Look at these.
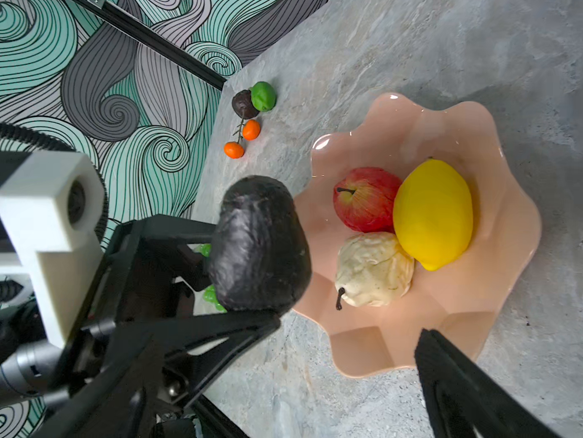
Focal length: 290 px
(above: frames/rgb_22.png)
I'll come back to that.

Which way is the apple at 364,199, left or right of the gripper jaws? right
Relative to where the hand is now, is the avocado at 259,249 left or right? left
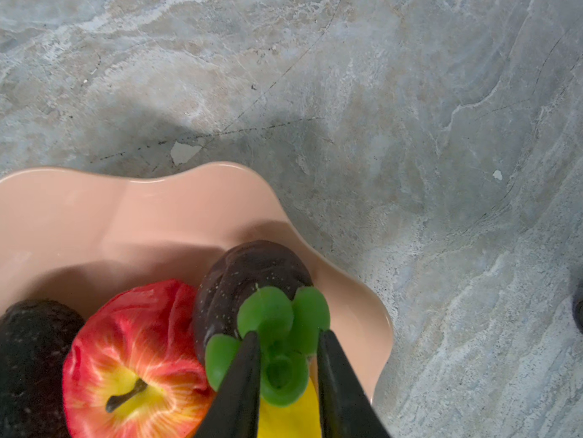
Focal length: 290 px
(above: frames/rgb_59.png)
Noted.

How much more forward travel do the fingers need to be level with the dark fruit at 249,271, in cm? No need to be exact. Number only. 3
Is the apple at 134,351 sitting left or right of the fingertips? left
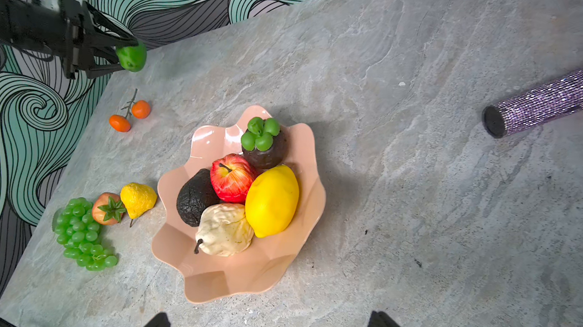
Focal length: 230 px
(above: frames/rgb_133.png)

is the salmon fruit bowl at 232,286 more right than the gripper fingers No
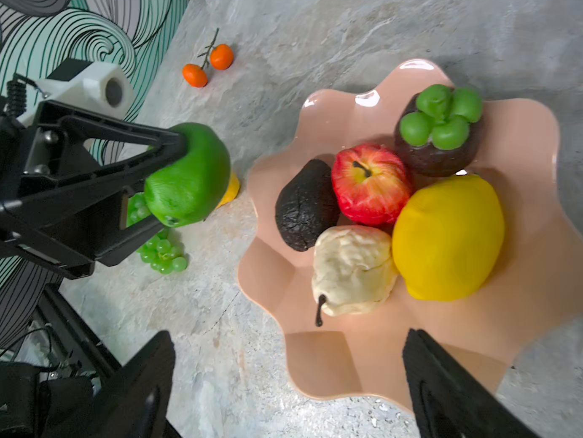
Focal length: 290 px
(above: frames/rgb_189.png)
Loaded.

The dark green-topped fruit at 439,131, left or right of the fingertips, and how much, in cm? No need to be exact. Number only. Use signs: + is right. +10
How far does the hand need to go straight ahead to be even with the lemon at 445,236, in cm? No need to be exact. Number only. 8
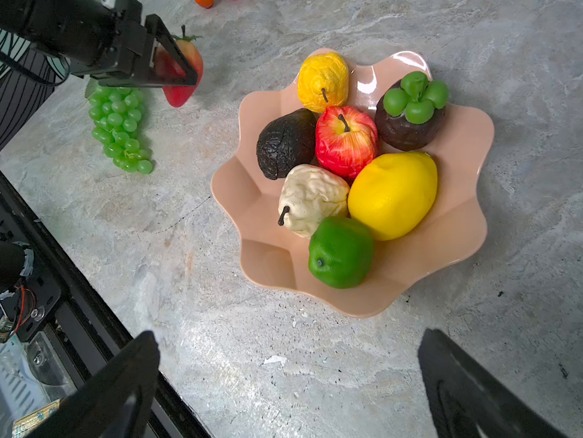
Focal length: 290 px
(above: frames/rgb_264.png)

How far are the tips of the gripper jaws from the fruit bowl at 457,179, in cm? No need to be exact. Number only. 22
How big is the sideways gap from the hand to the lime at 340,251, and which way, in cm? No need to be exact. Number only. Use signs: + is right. +4
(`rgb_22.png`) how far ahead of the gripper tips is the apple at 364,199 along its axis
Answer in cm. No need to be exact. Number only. 18
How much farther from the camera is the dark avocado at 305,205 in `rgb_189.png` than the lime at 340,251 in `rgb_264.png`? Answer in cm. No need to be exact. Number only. 3
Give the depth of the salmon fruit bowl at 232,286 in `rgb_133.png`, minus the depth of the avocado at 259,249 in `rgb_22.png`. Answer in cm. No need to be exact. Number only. 14
